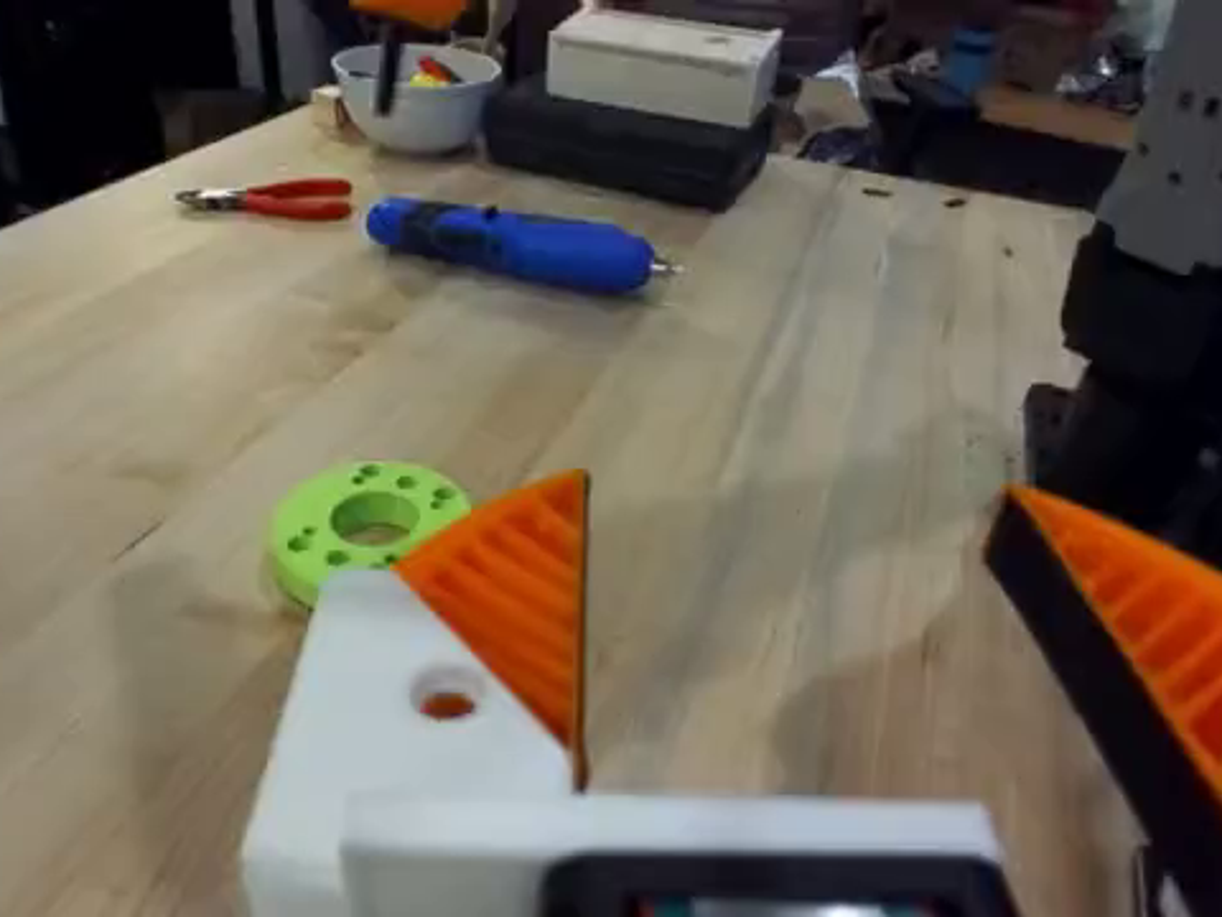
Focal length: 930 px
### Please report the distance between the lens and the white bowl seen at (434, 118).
81.2 cm

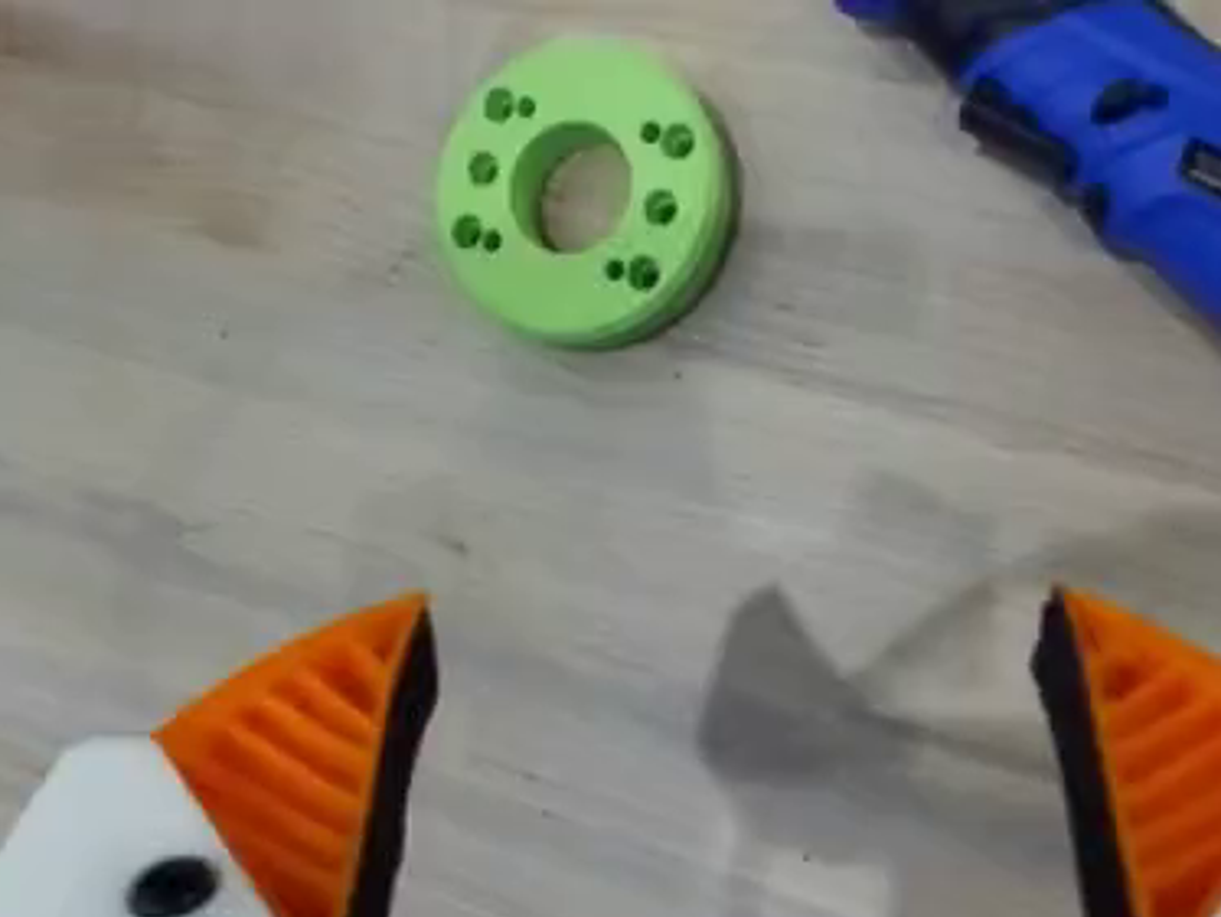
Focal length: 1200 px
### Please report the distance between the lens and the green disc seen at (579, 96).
34.7 cm

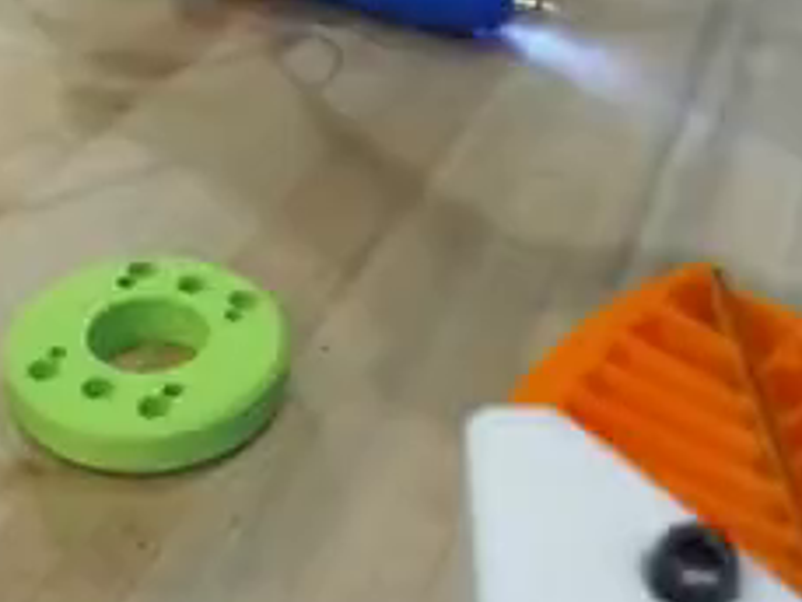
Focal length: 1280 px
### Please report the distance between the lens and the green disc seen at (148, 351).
42.1 cm

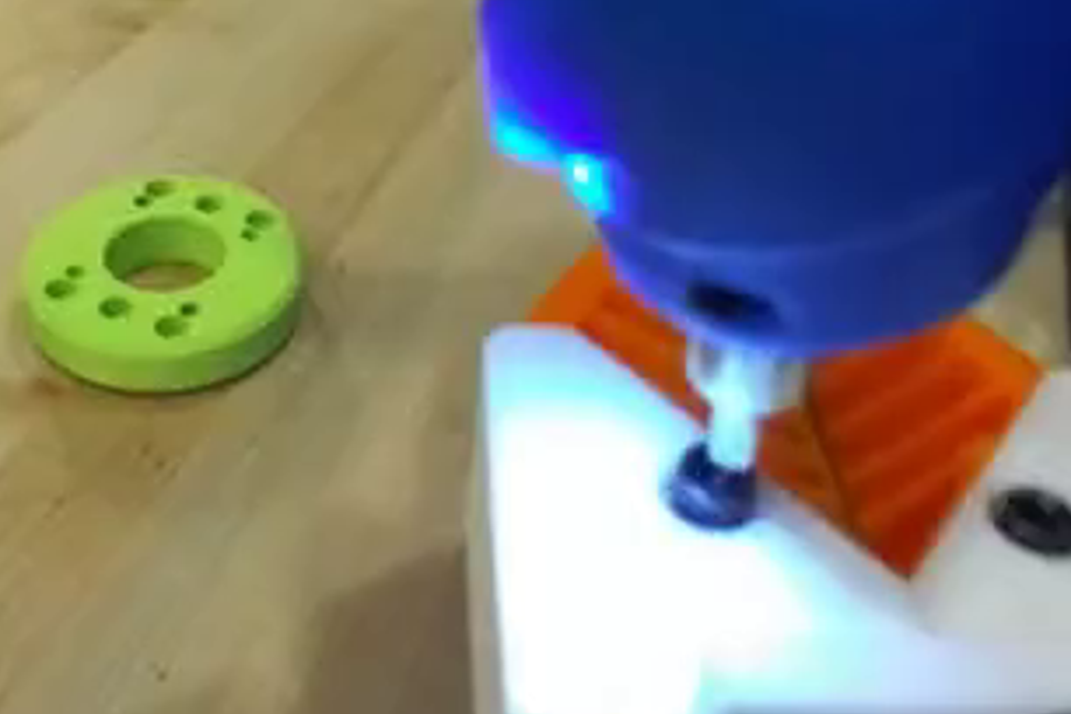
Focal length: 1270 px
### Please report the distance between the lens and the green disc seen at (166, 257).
42.2 cm

